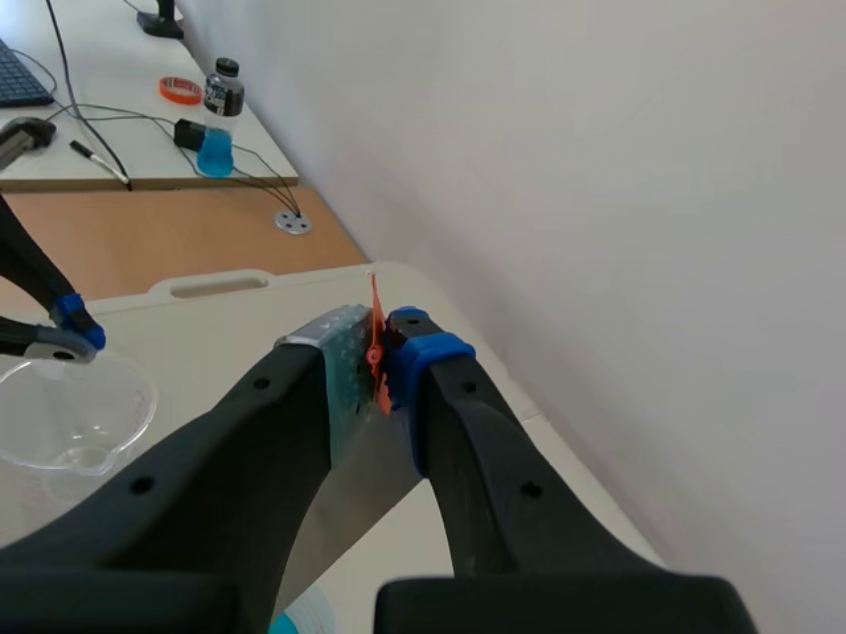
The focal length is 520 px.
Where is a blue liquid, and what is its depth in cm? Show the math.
Pixel: (216, 161)
Endpoints: (215, 128), (215, 176)
Span in pixels = 176 - 128 = 48 px
Actual span ≈ 9.1 cm
Distance = focal length * actual span / span in pixels = 520 * 9.1 / 48 = 98.6 cm
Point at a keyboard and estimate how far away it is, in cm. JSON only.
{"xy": [21, 91], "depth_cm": 95.9}
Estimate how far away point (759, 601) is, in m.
0.592
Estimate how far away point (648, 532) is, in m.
0.690
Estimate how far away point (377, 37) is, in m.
0.896
